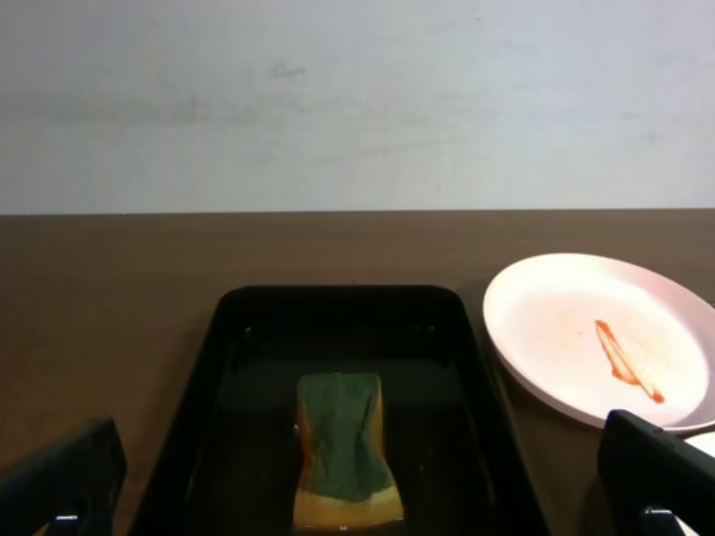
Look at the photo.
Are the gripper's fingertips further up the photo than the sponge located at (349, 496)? Yes.
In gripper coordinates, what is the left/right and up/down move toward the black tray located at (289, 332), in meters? 0.062 meters left, then 0.151 meters down.
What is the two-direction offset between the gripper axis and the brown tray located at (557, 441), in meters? 0.124 meters right, then 0.162 meters down.
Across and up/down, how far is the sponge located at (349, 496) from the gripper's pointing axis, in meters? 0.008 meters left, then 0.141 meters down.
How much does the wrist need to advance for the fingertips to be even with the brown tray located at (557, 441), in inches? 6.2 inches.
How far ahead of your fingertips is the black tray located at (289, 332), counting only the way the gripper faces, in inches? 10.5 inches.
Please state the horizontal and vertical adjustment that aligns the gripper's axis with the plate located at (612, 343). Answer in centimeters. 19.6 centimeters right, then 14.7 centimeters down.
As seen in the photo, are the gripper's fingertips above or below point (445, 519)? Above.
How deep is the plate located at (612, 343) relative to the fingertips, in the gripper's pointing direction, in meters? 0.246 meters.
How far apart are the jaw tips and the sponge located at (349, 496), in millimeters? 173 millimeters.
